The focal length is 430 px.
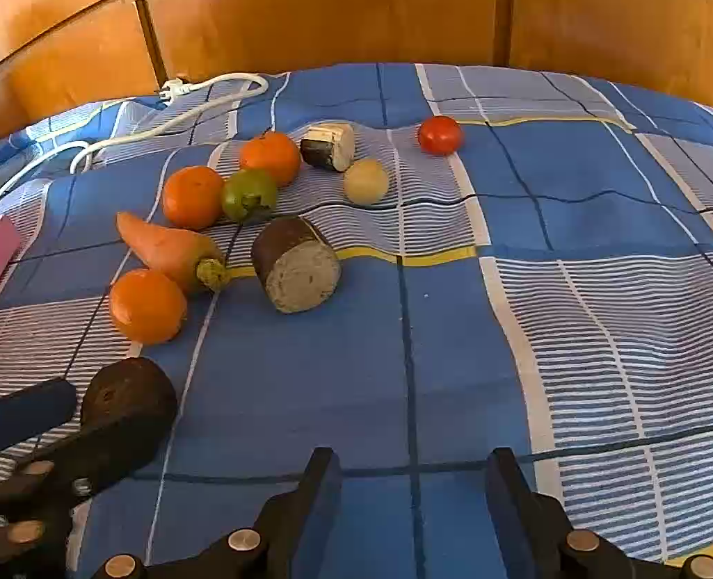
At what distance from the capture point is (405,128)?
30.1cm

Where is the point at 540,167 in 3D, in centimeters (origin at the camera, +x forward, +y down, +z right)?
(24.9, -8.1, 11.4)

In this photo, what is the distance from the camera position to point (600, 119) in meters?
0.290

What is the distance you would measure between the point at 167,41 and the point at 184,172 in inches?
11.49

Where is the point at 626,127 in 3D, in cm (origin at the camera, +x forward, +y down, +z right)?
(29.0, -14.6, 21.9)

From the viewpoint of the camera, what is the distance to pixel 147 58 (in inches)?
15.99

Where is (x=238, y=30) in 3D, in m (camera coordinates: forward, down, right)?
(0.396, -0.286, -0.136)

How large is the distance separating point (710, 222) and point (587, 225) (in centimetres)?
10.5

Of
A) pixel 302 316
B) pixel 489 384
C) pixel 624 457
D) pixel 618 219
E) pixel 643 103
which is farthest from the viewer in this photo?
pixel 643 103

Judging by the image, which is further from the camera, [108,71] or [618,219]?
[108,71]

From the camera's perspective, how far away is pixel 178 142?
0.342 meters

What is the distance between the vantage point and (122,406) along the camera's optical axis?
0.447ft

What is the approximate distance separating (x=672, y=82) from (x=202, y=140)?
0.553 meters

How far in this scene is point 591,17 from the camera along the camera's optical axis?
1.184 feet

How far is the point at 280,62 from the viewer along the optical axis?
42.7 cm

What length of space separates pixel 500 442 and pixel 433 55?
0.431m

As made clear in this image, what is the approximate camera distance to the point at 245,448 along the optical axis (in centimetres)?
14.0

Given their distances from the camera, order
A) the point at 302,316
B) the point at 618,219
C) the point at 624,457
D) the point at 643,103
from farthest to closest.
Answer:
the point at 643,103, the point at 618,219, the point at 302,316, the point at 624,457

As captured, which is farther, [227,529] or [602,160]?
[602,160]

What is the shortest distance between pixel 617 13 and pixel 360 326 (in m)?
0.481

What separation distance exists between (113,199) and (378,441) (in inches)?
10.63

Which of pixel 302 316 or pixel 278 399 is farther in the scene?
pixel 302 316

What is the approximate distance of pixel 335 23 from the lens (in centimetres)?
39.6
